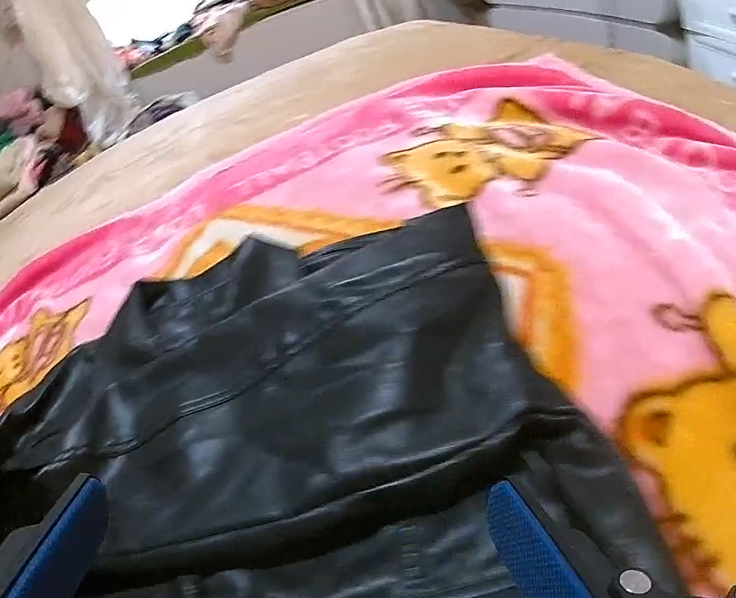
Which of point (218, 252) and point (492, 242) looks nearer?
point (492, 242)

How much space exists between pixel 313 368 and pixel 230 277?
181 mm

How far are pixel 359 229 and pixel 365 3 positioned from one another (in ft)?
8.191

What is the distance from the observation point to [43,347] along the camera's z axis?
451 mm

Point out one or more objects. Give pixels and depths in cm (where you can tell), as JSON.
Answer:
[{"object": "pink cartoon blanket", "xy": [687, 246], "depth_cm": 26.9}, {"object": "bed", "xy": [226, 100]}]

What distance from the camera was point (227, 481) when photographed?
226 mm

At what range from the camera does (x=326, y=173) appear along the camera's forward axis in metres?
0.541

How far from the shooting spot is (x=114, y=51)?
2.140 meters

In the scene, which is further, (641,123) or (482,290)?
(641,123)

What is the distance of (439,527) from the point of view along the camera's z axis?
0.616ft

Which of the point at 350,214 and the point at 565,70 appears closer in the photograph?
the point at 350,214

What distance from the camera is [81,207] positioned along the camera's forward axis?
3.249 feet

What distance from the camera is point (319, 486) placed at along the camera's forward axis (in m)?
0.205

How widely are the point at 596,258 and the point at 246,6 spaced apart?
2748mm

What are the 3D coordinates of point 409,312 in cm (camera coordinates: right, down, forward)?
(2.3, 0.7, 26.1)

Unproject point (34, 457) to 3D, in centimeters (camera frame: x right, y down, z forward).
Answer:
(-23.2, 10.8, 25.5)

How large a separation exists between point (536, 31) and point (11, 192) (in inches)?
90.75

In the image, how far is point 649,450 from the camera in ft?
0.618
